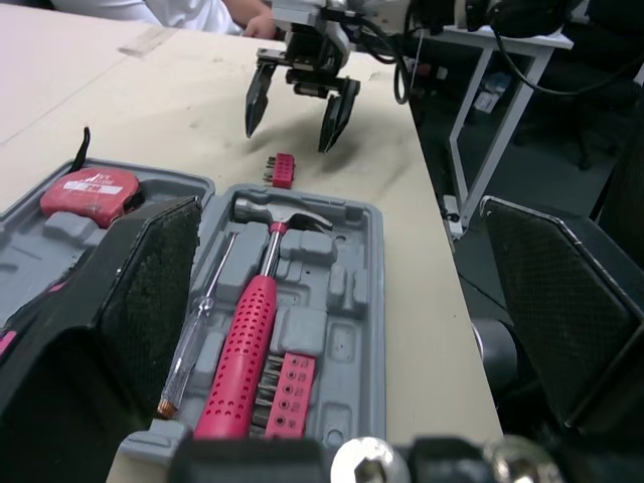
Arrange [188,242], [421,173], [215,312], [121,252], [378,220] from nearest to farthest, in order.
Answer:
[121,252] → [188,242] → [215,312] → [378,220] → [421,173]

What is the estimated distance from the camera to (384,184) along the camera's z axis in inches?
14.72

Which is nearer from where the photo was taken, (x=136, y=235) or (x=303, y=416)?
(x=136, y=235)

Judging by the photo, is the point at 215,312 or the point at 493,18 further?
the point at 493,18

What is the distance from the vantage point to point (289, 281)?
0.828ft

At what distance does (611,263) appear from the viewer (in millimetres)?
62

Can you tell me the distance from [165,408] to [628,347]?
0.573 feet

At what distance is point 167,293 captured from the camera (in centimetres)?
7.7

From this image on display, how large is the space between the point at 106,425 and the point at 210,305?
16.3cm

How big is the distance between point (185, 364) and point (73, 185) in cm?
16.8

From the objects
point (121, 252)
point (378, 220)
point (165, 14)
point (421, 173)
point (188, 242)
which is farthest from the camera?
point (165, 14)

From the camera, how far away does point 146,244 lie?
67 millimetres

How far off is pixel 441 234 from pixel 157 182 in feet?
0.758

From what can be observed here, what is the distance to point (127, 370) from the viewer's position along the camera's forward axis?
0.062 metres

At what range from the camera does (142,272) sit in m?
0.065

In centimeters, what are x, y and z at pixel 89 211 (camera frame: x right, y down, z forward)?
(-15.5, -2.0, 25.8)

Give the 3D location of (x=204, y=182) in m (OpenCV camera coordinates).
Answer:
(-0.092, -0.047, 0.307)

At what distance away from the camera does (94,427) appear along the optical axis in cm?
6.0

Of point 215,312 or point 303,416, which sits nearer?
point 303,416

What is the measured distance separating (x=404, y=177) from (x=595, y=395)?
13.43 inches

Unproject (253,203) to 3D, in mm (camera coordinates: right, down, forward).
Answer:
(-51, -29, 293)

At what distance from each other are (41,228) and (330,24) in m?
0.265

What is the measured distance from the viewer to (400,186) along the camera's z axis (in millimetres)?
375
